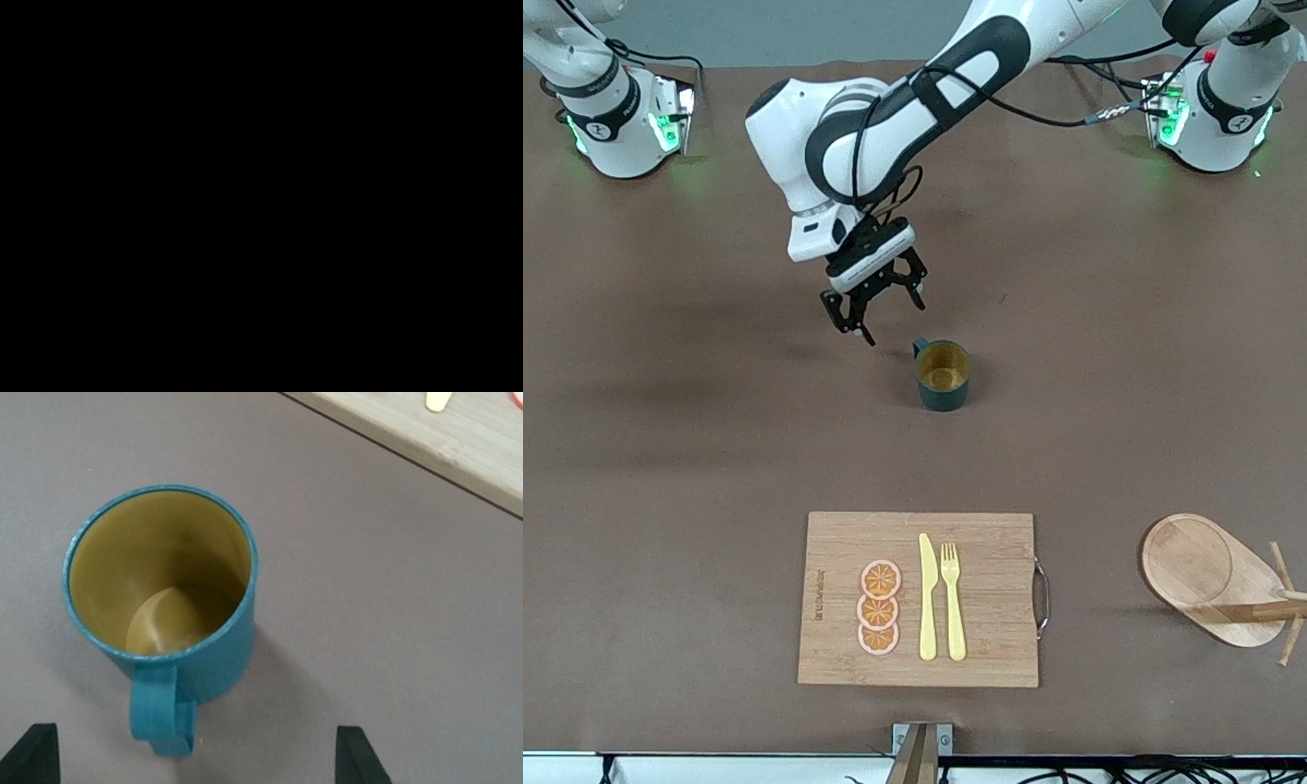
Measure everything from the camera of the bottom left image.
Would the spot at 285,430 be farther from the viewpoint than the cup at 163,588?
Yes.

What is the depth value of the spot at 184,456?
35.7 centimeters.

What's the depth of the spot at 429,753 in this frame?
26.9 centimeters.

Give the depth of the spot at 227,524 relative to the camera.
22.8 centimeters.

